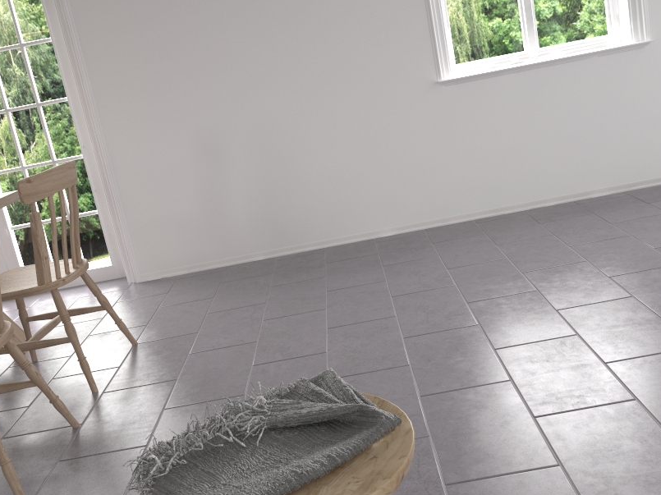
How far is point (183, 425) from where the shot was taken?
2.52 metres

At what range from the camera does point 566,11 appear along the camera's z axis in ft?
14.2

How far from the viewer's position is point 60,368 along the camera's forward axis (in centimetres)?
330

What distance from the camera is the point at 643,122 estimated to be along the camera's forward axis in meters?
4.29

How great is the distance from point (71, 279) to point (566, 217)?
2.63 m

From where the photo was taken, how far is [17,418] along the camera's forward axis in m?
2.85

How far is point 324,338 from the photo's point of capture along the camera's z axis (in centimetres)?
304

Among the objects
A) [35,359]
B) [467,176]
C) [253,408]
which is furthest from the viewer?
[467,176]

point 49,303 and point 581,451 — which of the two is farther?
point 49,303

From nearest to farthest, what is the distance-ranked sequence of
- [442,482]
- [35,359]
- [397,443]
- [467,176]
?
[397,443] → [442,482] → [35,359] → [467,176]

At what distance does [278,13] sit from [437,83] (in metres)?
1.00

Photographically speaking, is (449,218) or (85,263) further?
(449,218)

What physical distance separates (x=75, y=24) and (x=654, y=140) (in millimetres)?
3446

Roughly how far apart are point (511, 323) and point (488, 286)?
0.46 metres

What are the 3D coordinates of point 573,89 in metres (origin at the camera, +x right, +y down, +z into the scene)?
(1.42, -0.92, 4.23)

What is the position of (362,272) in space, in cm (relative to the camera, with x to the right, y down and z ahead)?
(17, 13, 381)

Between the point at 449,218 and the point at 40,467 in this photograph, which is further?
the point at 449,218

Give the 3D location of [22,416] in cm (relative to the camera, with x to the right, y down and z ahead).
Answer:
(-120, 66, 286)

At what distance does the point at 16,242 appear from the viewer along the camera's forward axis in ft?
15.3

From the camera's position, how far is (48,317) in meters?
3.35

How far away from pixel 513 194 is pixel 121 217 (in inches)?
93.2

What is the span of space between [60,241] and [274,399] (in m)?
3.62

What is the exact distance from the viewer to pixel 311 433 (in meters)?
1.33
